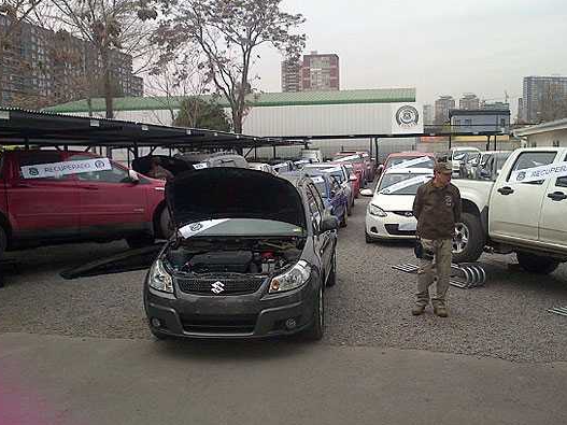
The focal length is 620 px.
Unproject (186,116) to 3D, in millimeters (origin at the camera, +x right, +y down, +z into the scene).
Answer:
(-6391, -6322, 40843)

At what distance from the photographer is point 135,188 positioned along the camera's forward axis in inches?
432

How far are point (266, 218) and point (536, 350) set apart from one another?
10.2 feet

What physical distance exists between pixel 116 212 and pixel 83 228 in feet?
2.15

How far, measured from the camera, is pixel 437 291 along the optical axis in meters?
7.00

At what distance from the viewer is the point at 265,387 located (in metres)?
4.94

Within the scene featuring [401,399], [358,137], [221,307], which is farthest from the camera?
[358,137]

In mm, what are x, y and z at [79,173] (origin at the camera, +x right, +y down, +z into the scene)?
(-3389, -642, 10280)

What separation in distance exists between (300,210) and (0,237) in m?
4.99

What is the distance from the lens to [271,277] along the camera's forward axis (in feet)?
18.7

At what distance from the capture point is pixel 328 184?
549 inches

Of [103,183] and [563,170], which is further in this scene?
[103,183]

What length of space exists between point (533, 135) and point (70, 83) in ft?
84.3

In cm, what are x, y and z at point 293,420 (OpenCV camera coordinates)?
(7, 145, 432)

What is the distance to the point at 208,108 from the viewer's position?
145 ft

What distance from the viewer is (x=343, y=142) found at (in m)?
51.4

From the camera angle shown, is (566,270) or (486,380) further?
(566,270)

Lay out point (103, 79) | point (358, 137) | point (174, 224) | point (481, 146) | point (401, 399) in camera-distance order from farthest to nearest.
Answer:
point (481, 146)
point (358, 137)
point (103, 79)
point (174, 224)
point (401, 399)

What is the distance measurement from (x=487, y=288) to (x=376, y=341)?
2881 millimetres

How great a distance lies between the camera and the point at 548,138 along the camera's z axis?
3326cm

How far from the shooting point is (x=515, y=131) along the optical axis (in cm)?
3847

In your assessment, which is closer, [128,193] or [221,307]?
[221,307]

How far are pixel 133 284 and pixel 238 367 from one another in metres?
3.91
